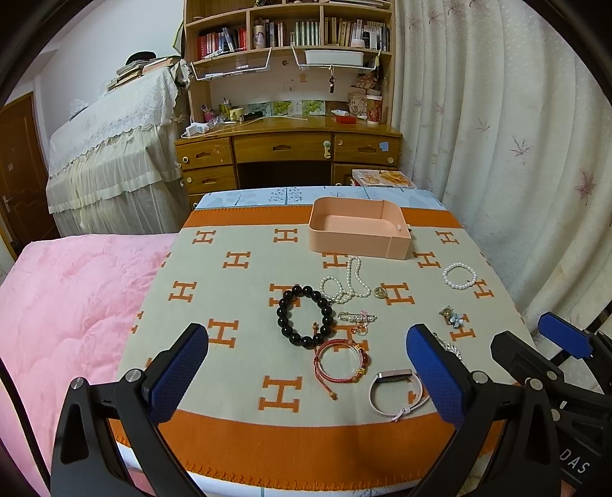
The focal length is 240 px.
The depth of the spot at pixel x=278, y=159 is 1.09 m.
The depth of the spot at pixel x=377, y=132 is 0.97 m.
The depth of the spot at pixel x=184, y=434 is 0.19 m.
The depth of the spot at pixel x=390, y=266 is 0.39 m.
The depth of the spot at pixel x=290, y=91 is 1.27 m.
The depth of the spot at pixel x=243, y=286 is 0.36 m.
